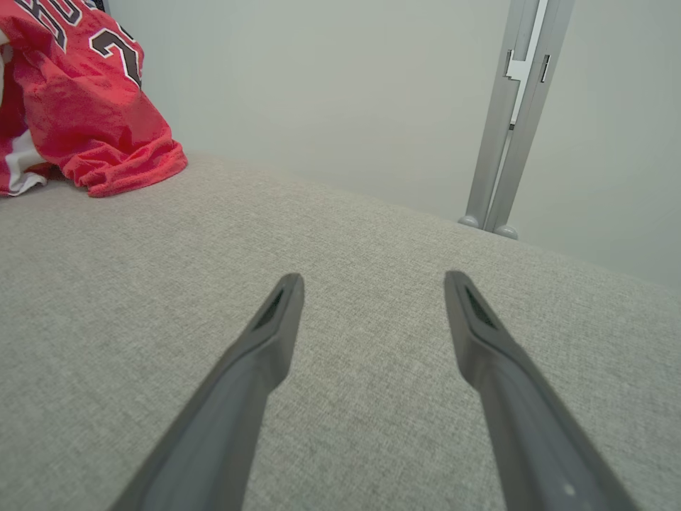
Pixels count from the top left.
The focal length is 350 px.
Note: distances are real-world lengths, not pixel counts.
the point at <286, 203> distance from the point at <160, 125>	207 millimetres
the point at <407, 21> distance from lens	544 millimetres
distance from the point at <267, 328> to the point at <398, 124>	607 millimetres
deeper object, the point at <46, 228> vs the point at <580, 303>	the point at <46, 228>
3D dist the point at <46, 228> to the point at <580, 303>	384 millimetres
